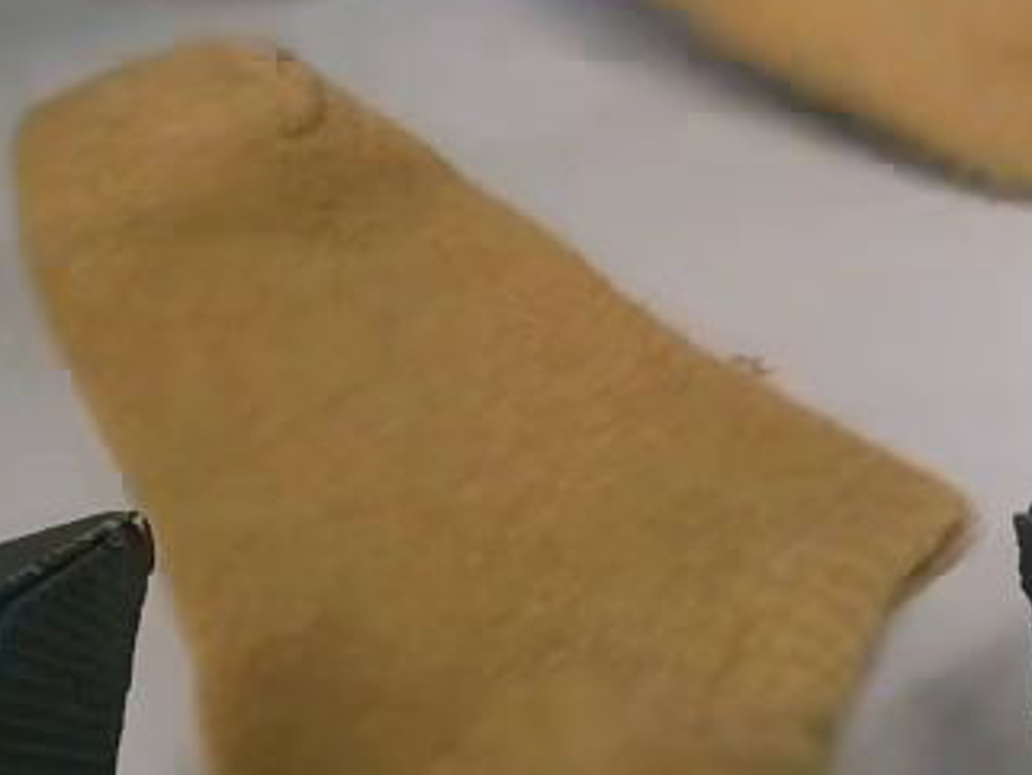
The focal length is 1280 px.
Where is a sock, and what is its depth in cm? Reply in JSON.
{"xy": [535, 590], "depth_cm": 14.1}
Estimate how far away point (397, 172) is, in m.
0.200
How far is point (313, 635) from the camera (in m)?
0.139
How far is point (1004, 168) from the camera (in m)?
0.215
